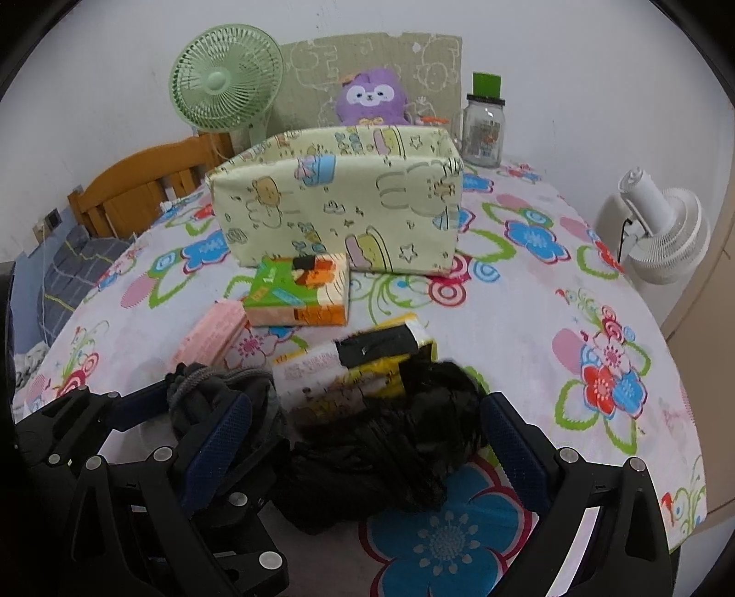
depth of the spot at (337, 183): 6.8 in.
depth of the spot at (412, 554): 3.7 in.
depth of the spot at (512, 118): 18.0 in.
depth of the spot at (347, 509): 3.7 in.
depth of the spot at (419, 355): 4.7 in.
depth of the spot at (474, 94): 14.1 in.
